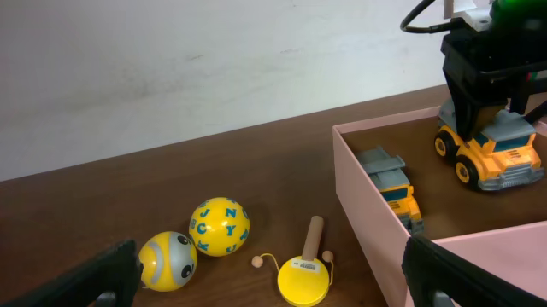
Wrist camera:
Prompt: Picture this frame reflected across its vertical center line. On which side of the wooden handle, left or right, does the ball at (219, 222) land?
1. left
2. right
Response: 2. right

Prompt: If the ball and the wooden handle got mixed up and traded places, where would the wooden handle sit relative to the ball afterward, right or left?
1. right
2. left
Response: 2. left

